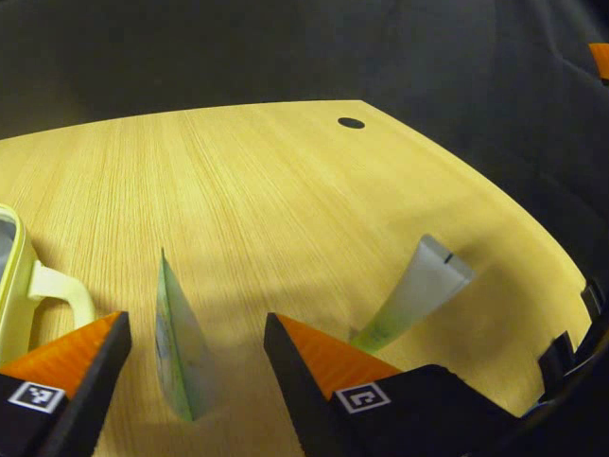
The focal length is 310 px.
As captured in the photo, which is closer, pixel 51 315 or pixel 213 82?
pixel 51 315

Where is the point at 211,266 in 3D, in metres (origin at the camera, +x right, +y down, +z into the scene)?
(-0.079, 0.039, 0.253)

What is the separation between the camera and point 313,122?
20.83 inches

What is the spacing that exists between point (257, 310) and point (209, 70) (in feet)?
1.588

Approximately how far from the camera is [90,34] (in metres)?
0.301

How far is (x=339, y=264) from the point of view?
28.2 cm

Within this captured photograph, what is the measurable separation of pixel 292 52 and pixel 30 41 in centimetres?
49.5

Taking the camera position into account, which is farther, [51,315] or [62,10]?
[62,10]

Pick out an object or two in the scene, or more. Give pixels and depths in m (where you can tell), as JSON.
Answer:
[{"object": "flat green sachet", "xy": [179, 343]}, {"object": "table", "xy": [256, 177], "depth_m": 0.368}, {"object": "tube", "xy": [412, 295]}]

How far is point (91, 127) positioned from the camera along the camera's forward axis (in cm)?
41.8

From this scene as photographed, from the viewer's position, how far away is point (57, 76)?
1.065 ft

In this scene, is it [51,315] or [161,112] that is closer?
[51,315]

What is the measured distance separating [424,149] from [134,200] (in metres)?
0.485

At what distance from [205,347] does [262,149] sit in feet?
1.074

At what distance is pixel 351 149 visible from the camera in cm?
46.3

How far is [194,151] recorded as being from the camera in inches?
15.50

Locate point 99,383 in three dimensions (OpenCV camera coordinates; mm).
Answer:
(-63, 66, 75)

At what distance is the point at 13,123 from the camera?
336mm
